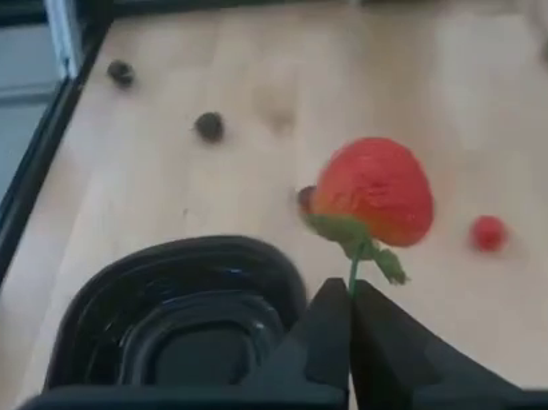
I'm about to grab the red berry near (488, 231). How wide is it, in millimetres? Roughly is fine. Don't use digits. Twenty-four millimetres
